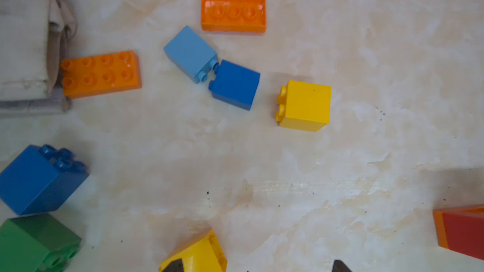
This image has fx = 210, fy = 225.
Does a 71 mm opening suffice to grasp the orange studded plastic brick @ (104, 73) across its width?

yes

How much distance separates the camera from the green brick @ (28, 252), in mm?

149 mm

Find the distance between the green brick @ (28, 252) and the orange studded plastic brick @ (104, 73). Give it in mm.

141 mm

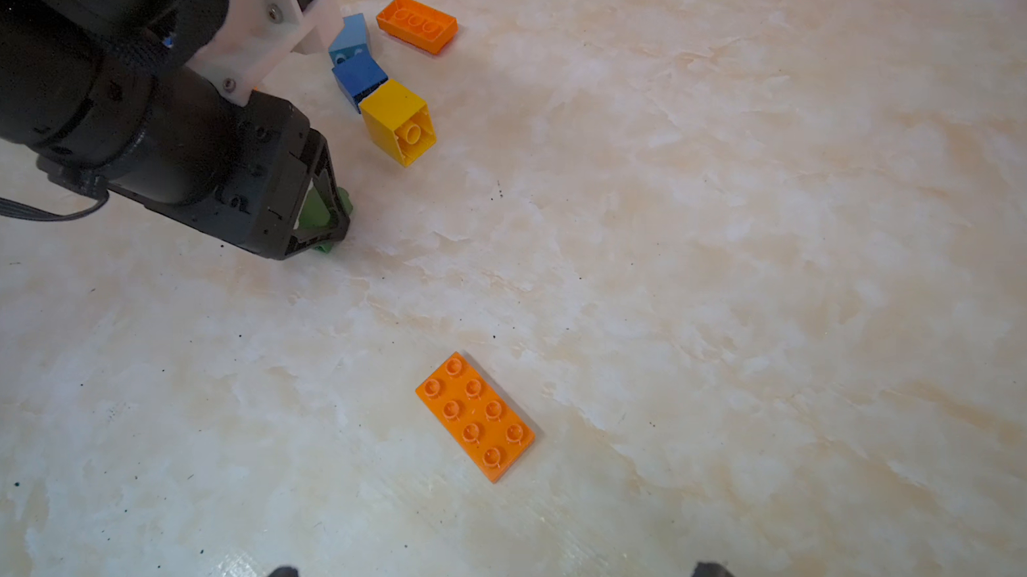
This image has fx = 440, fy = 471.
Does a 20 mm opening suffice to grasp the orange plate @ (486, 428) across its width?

no

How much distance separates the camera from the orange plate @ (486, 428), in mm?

234 mm

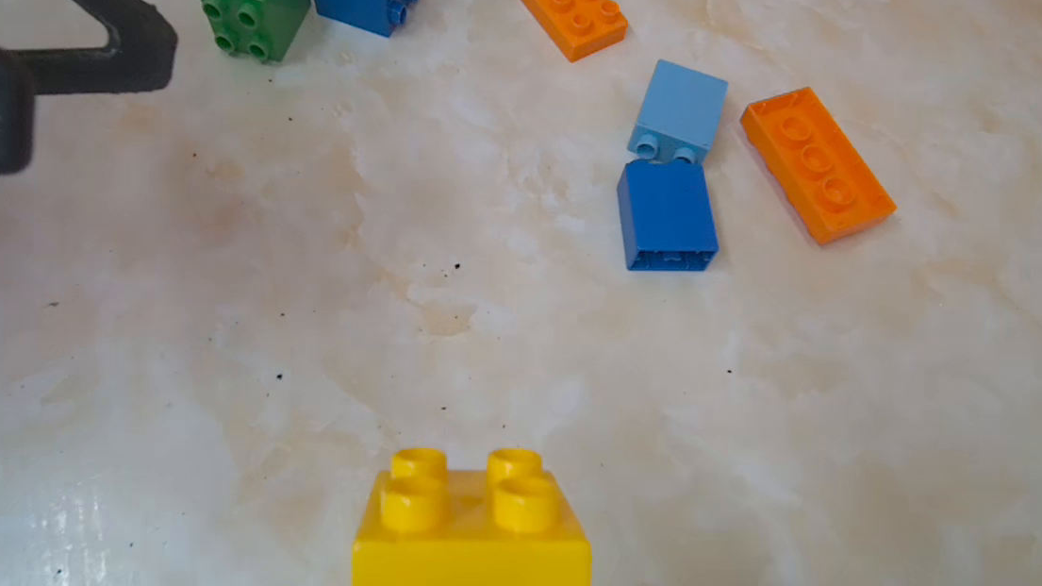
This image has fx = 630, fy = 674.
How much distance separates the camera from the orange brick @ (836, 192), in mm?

265 mm

